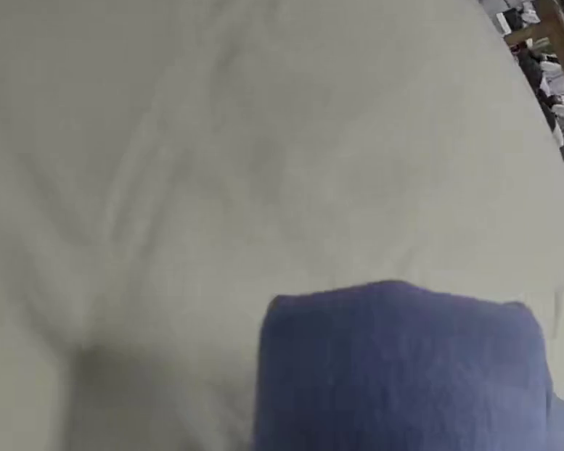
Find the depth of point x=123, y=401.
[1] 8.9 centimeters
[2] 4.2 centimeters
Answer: [1]
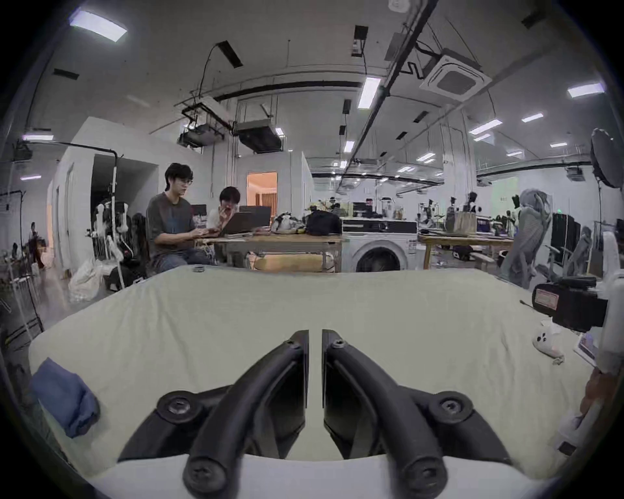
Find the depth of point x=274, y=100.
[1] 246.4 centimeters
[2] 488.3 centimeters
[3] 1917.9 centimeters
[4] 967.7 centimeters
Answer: [2]
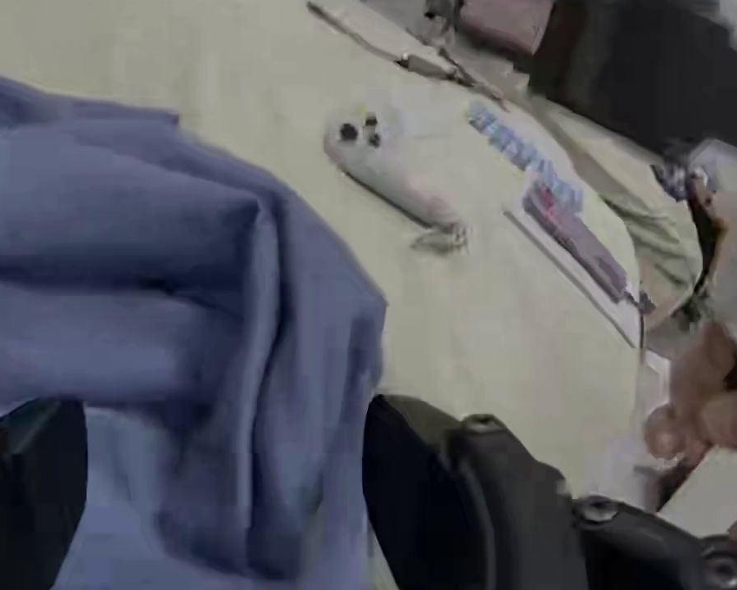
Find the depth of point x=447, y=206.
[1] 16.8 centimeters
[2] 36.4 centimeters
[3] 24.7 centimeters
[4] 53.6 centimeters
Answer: [2]
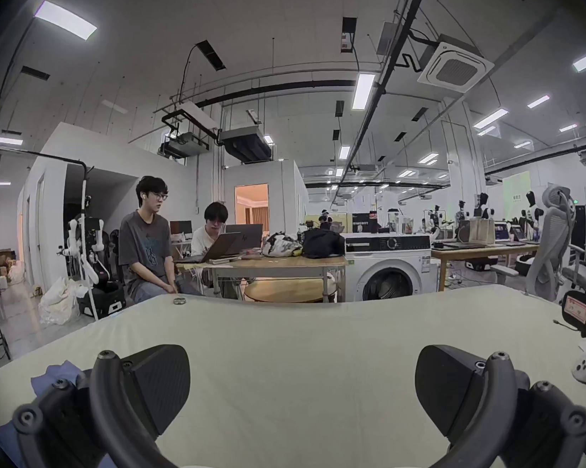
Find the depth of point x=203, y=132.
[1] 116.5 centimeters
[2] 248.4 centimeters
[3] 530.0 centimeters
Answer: [3]
